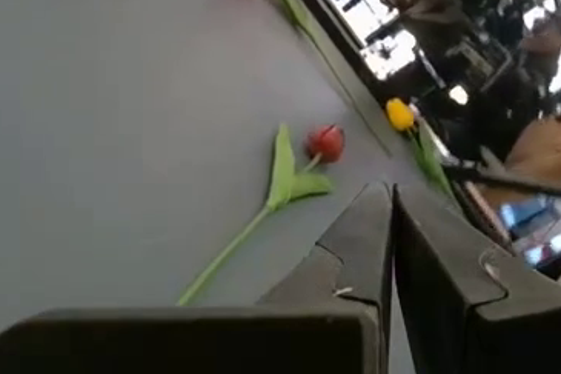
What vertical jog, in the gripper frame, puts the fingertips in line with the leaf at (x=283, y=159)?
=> down: 11.4 cm
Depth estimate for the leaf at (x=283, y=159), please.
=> 40.9 cm
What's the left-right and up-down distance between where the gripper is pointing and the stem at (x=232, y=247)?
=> left: 8.0 cm, then down: 12.3 cm
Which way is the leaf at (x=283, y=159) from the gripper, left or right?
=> left
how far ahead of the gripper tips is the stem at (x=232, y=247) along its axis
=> 16.6 cm
